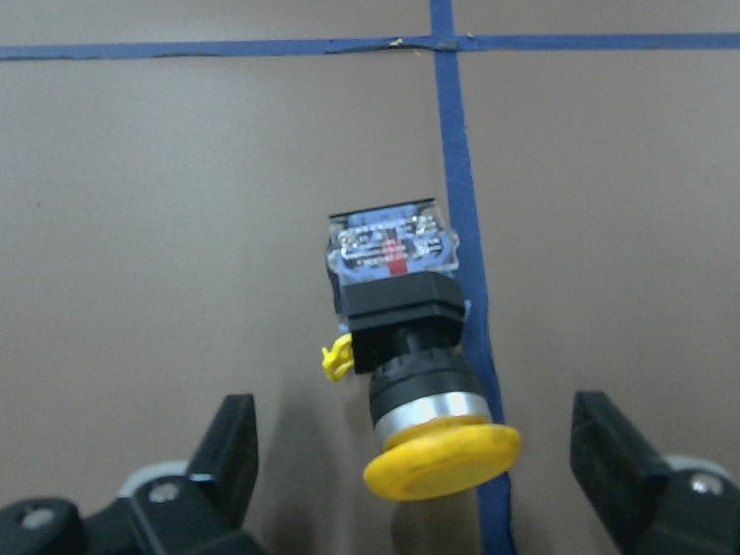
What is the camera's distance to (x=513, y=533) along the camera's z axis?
0.502 ft

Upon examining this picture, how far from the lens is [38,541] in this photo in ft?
0.299

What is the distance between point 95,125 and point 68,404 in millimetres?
112

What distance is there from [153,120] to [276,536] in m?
0.160

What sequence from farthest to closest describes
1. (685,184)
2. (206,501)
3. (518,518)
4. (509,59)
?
(509,59), (685,184), (518,518), (206,501)

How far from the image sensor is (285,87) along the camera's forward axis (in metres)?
0.237

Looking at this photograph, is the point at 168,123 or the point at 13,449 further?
the point at 168,123

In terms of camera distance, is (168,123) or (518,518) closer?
(518,518)

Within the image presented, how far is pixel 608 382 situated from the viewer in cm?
17.4

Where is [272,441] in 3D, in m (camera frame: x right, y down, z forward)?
(-0.027, 0.046, 0.165)

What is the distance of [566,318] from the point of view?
184 mm

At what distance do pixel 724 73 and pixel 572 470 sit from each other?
0.189 meters

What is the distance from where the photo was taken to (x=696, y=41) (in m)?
0.250

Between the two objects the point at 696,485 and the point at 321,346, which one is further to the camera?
the point at 321,346

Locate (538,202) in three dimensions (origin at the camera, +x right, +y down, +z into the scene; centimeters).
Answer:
(6.0, -2.7, 20.7)

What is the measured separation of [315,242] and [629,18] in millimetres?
179

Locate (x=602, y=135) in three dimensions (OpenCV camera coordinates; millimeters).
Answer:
(89, -54, 223)

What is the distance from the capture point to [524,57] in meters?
0.246

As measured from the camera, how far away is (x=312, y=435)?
166mm

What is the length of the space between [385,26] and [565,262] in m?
0.134

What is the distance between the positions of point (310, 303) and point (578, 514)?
0.097m

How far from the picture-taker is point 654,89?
23.6cm

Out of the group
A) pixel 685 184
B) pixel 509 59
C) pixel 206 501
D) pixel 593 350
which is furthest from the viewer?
pixel 509 59
